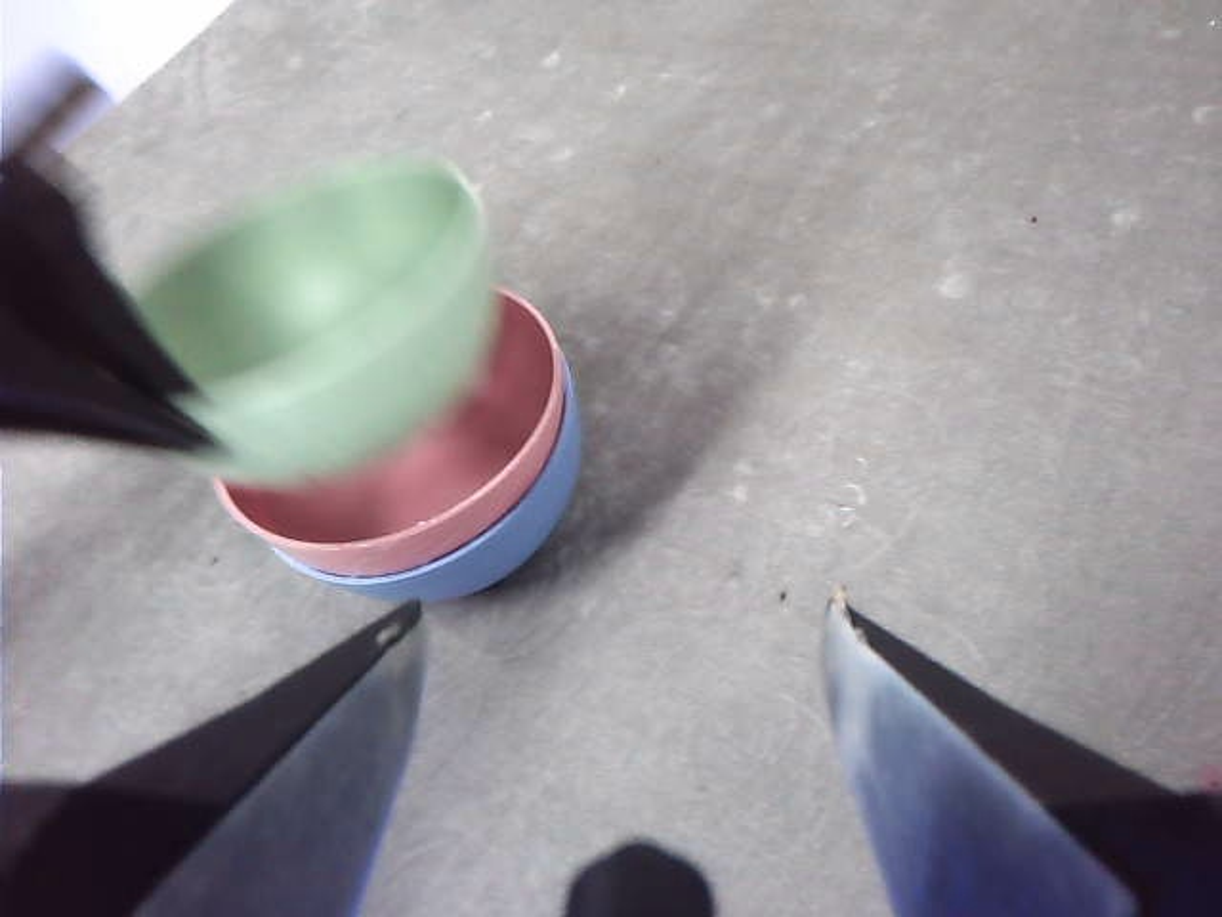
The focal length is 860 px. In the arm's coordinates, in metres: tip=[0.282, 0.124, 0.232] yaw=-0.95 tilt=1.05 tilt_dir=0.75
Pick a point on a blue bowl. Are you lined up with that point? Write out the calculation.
Blue bowl: pixel (506, 535)
Where the gripper would land if lowered straight down: (755, 909)
Gap right in the picture ≈ -0.080 m
Gap up in the picture ≈ 0.120 m
Picture right, in the arm's axes = (cos(yaw), sin(yaw)) = (cos(-0.95), sin(-0.95)) = (0.582, -0.813)
Picture up, in the arm's axes = (-sin(yaw), cos(yaw)) = (0.813, 0.582)
Move = gap right × picture right + gap up × picture up = -0.080 × (0.582, -0.813) + 0.120 × (0.813, 0.582) = (0.051, 0.135) m
Goal = tip + move = (0.282, 0.124) + (0.051, 0.135) = (0.333, 0.259) m
Distance to move = √(0.051² + 0.135²) = 0.144 m
Lined up (within 0.02 m)? 0.144 ≥ 0.02, so no
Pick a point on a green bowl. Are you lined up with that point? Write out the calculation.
Green bowl: pixel (314, 318)
Where the gripper would land if lowered straight down: (755, 909)
Gap right in the picture ≈ -0.164 m
Gap up in the picture ≈ 0.218 m
Picture right, in the arm's axes = (cos(yaw), sin(yaw)) = (cos(-0.95), sin(-0.95)) = (0.582, -0.813)
Picture up, in the arm's axes = (-sin(yaw), cos(yaw)) = (0.813, 0.582)
Move = gap right × picture right + gap up × picture up = -0.164 × (0.582, -0.813) + 0.218 × (0.813, 0.582) = (0.082, 0.260) m
Goal = tip + move = (0.282, 0.124) + (0.082, 0.260) = (0.364, 0.384) m
Distance to move = √(0.082² + 0.260²) = 0.273 m
Lined up (within 0.02 m)? 0.273 ≥ 0.02, so no
